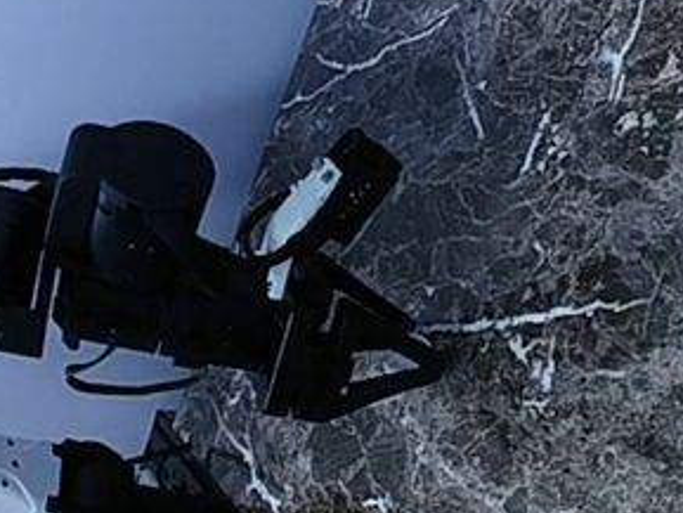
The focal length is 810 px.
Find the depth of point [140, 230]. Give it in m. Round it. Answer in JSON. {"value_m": 0.35}
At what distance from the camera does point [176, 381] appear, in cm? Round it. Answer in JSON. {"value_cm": 84}
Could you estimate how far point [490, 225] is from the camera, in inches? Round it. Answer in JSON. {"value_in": 18}
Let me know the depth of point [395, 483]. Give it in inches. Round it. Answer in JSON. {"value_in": 19}
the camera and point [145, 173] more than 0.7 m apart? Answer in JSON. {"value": false}
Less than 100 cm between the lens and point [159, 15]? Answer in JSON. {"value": true}
